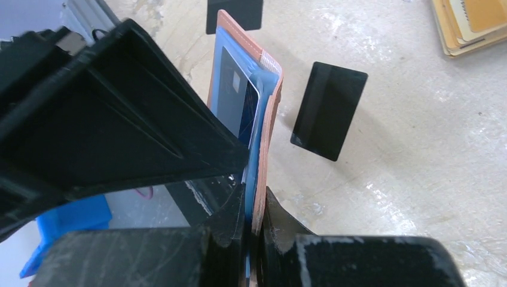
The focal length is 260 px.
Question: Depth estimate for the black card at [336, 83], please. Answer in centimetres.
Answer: 24.1cm.

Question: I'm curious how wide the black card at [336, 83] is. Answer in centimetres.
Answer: Around 5.1cm across.

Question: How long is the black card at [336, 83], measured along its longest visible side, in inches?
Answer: That's around 3.3in.

